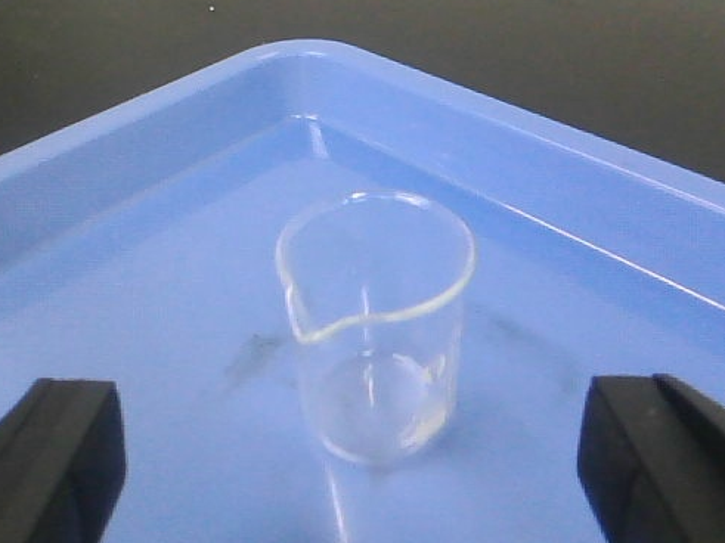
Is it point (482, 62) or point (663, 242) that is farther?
point (482, 62)

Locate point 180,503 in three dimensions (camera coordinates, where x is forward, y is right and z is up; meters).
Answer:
(0.200, -0.049, -0.062)

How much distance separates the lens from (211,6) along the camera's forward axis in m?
0.475

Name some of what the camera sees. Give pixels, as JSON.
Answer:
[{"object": "beaker", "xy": [372, 334]}]

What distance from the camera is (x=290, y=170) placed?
0.319 m

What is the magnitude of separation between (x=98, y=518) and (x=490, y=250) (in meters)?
0.196

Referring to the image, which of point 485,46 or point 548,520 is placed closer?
point 548,520

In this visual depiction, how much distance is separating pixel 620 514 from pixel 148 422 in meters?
0.158

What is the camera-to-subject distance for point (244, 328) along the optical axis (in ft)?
0.811

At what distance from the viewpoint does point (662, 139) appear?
331 mm

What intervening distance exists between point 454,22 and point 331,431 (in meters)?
0.307

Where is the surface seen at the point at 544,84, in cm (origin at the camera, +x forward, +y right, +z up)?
(37.5, 9.4, 9.7)

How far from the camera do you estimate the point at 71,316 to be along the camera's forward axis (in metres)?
0.254

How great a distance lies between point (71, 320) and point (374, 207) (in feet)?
0.383

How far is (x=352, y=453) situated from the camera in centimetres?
21.0

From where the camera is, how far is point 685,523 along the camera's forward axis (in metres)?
0.080

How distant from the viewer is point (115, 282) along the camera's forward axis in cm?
26.7

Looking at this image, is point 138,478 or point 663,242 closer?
point 138,478
